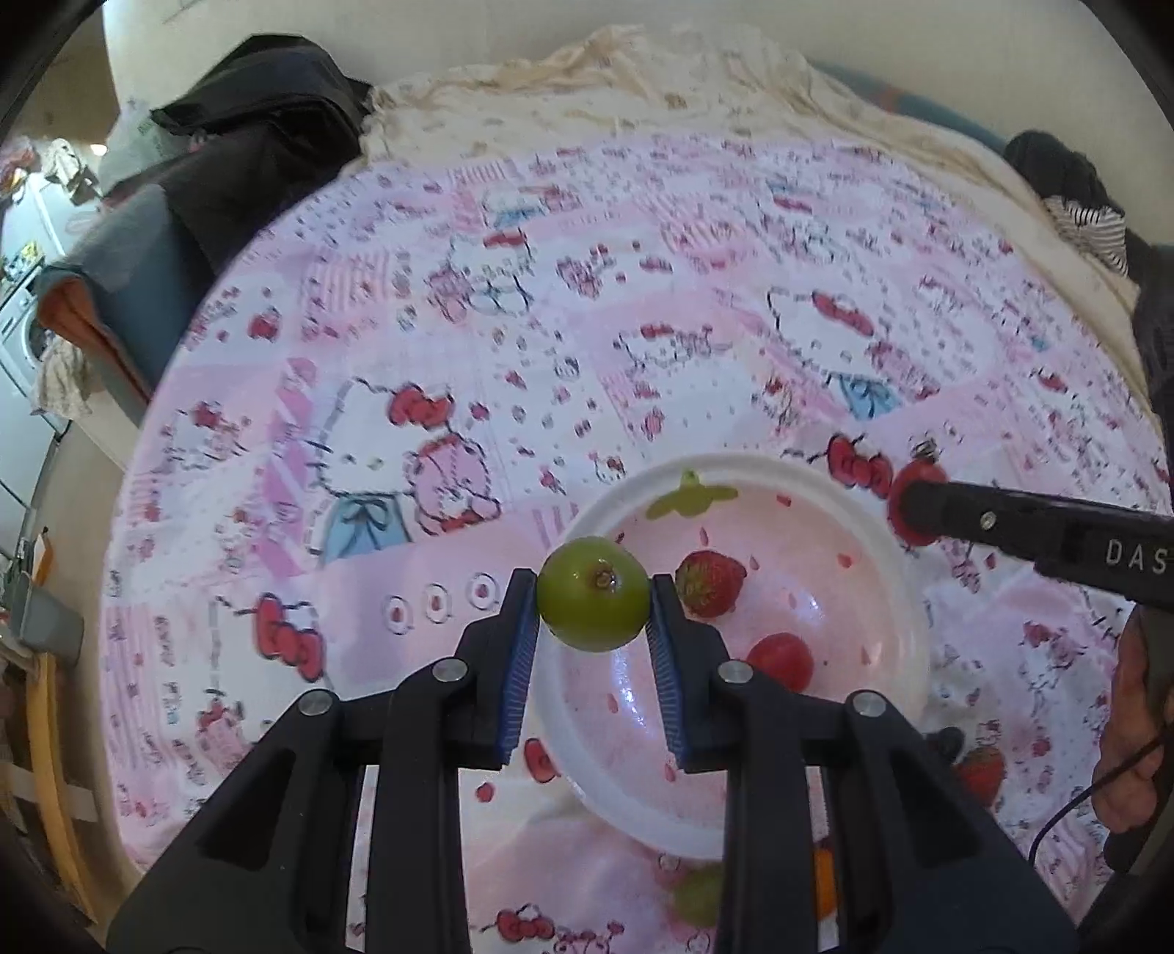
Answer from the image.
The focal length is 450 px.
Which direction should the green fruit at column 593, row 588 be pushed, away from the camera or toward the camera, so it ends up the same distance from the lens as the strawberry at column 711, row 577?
away from the camera
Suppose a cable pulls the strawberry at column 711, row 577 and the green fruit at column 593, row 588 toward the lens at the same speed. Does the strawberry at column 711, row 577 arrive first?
no
